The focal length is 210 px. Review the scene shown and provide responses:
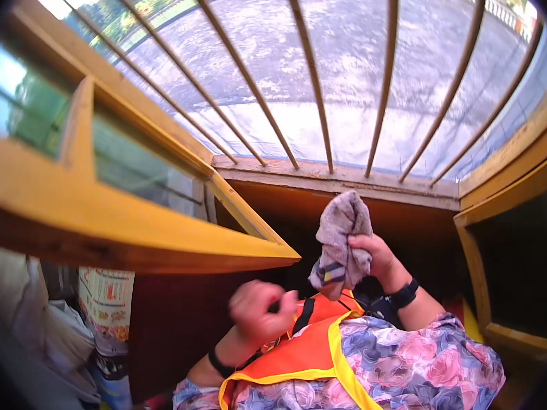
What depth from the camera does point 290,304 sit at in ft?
0.844

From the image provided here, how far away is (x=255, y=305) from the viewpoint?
243 mm

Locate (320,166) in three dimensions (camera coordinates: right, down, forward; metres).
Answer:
(0.142, -0.118, 0.623)

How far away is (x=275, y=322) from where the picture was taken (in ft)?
0.800

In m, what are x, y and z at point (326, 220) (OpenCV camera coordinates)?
(0.091, 0.027, 0.352)

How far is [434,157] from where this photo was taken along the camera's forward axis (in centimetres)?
38.5

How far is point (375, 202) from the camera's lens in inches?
23.27

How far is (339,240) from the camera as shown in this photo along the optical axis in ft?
1.100

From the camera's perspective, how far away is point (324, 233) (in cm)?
35.1

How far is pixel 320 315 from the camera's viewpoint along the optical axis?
470 mm

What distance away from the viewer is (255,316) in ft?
0.787

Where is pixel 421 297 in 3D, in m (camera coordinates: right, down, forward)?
(0.275, 0.178, 0.294)
